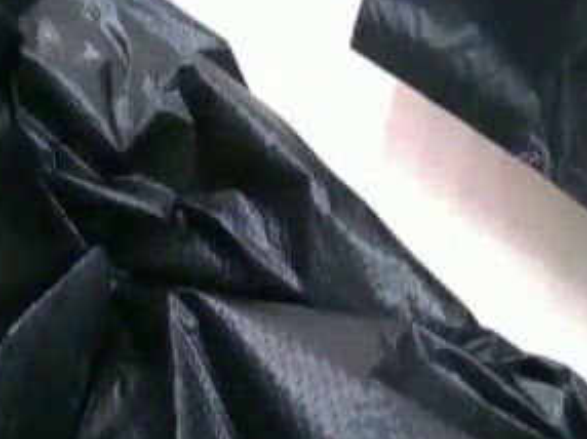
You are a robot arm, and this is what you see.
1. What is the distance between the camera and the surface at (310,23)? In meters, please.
Close to 0.366 m.
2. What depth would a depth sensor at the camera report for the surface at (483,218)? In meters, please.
I'd estimate 0.331 m.
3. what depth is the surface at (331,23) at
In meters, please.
It's roughly 0.358 m from the lens.
